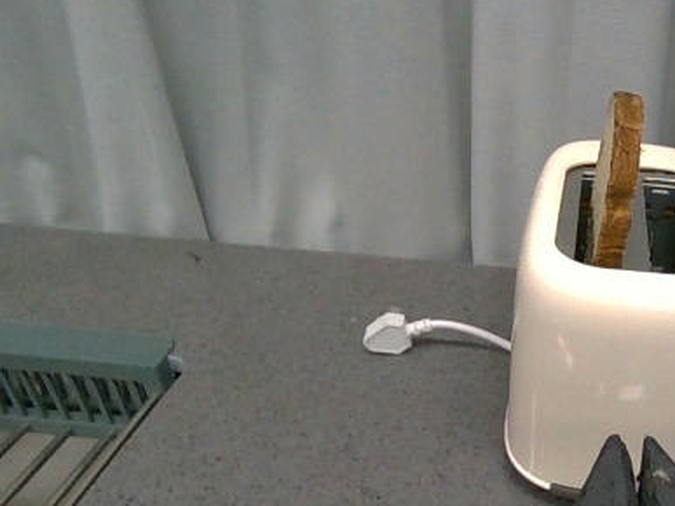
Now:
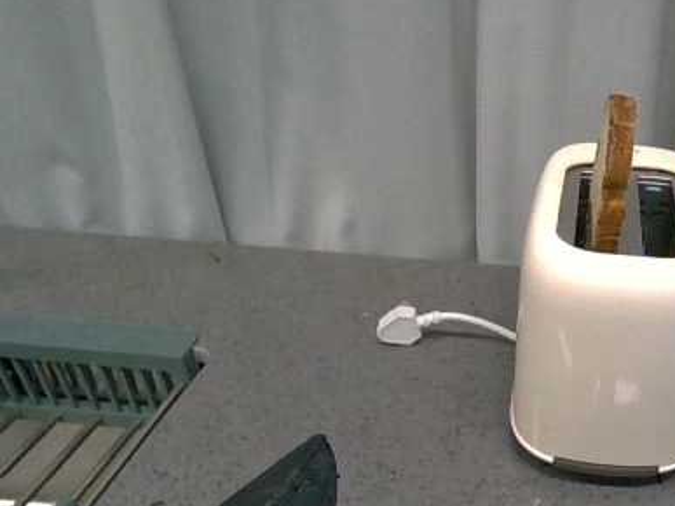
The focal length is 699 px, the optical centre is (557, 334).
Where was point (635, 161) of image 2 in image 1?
[641, 163]
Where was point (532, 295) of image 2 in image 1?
[529, 311]
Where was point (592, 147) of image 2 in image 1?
[594, 146]
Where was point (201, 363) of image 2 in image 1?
[177, 373]
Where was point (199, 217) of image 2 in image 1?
[179, 213]
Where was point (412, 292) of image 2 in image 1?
[403, 295]
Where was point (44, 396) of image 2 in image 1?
[11, 406]
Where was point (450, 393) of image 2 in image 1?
[441, 408]
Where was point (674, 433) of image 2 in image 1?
out of view
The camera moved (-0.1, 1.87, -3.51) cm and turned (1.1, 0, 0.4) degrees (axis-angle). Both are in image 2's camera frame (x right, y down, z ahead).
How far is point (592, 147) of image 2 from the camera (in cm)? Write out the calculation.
Match in image 1: (594, 146)
Lens distortion: small
Without the rotation = (594, 146) rotated by (-1.1, 0, -0.4) degrees = (593, 160)
Shift in y = 160 - 147 = 13 px
Pixels from centre = 160 - 334 = -174 px
Depth = (focal length * move down - pixels from centre * move ahead) / shift = (699 * 1.87 - (-174) * (-3.51)) / 13 = (1307.13 - 610.74) / 13 = 696.39 / 13 = 53.6 cm
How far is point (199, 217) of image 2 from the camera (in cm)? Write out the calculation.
Match in image 1: (179, 213)
Lens distortion: small
Without the rotation = (179, 213) rotated by (-1.1, 0, -0.4) degrees = (179, 229)
Shift in x = 179 - 199 = -20 px
Pixels from centre = 179 - 557 = -378 px
Depth = (focal length * move right - pixels from centre * move ahead) / shift = (699 * (-0.1) - (-378) * (-3.51)) / (-20) = (-69.9 - 1326.78) / (-20) = -1396.68 / (-20) = 69.8 cm
